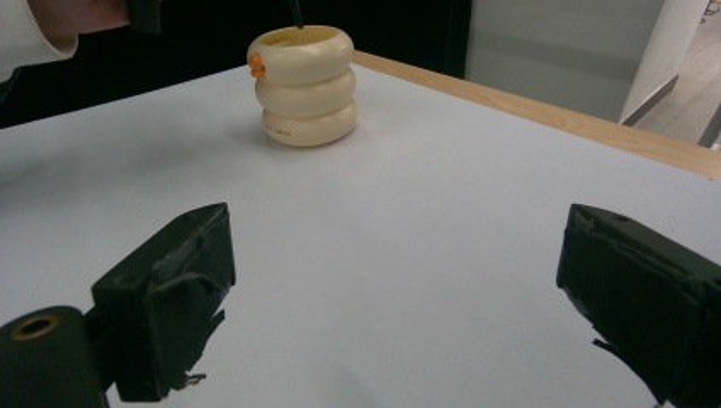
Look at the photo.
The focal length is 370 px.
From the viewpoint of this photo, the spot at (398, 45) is 1.385 metres away.
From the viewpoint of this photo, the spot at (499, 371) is 0.186 metres away.
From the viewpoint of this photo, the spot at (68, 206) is 0.324 metres away.
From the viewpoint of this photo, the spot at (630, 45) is 1.362 metres away.
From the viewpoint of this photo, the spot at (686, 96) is 1.889 metres away.
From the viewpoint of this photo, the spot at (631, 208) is 0.277 metres away.
